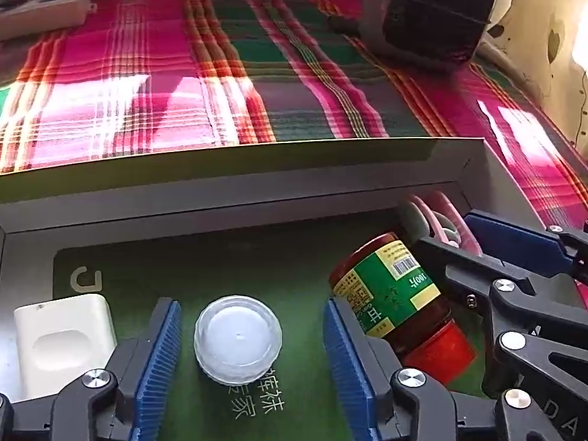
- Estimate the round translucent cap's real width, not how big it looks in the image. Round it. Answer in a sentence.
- To fit around the round translucent cap, the fingers should spread 3 centimeters.
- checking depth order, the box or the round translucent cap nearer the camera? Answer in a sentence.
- For the box versus the round translucent cap, closer to the camera is the round translucent cap.
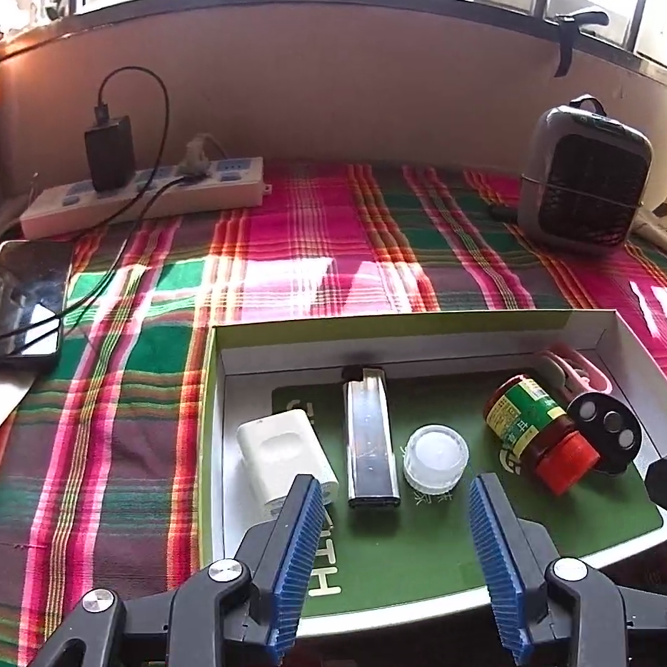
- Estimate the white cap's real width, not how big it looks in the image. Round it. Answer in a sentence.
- To fit around the white cap, the fingers should spread 3 centimeters.
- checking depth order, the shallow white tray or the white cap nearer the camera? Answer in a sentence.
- For the shallow white tray versus the white cap, closer to the camera is the white cap.
